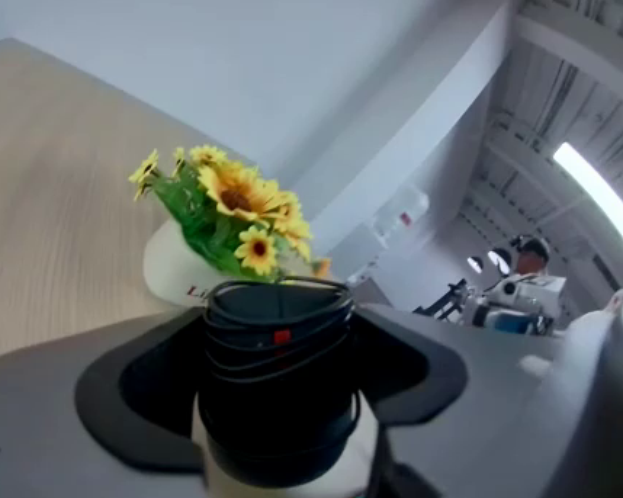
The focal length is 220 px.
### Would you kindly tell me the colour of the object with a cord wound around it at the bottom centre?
The object is black.

### Is the point at (79, 321) less than 6 cm out from the lens? True or false?
false

### The point at (468, 209) or the point at pixel (278, 394): which one is farther away from the camera?
point at (468, 209)

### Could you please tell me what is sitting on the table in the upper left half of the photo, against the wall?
A pot of flowers

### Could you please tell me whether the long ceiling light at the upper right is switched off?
No, it is lit.

